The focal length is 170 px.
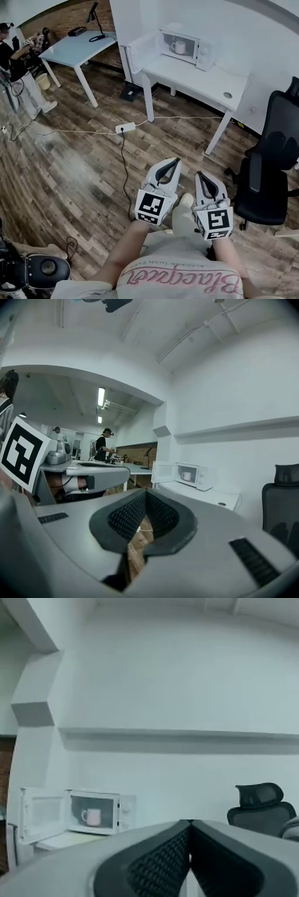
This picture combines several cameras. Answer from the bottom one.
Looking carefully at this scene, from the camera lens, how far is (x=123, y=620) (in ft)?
5.405

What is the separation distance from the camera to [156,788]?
4.313 feet

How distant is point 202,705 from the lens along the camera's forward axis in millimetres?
1284

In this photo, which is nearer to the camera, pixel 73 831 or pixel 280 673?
pixel 73 831

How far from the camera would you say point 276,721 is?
1171 mm

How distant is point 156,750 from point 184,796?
0.439 metres

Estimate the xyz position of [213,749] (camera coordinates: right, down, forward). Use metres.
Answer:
(0.531, 0.017, 1.334)

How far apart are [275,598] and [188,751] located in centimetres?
219.7

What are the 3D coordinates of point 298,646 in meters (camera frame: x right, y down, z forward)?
(1.838, -1.342, 1.374)

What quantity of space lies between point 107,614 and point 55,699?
1.260 m

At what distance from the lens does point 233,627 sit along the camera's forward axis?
4.943ft

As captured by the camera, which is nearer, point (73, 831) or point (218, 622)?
point (73, 831)

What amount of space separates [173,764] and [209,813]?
491mm

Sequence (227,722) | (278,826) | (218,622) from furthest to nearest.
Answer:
(218,622) > (227,722) > (278,826)

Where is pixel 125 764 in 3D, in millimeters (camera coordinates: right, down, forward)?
(-195, 140, 1395)

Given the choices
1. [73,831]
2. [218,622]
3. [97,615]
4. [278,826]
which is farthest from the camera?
[97,615]

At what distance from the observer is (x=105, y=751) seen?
1.444m

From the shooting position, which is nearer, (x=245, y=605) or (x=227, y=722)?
(x=227, y=722)

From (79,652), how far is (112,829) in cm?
163.1

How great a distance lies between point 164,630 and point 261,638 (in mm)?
1160

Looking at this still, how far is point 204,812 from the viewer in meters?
1.219

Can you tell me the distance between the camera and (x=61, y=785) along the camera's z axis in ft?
4.629

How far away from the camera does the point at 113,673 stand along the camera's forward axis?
145.3 cm
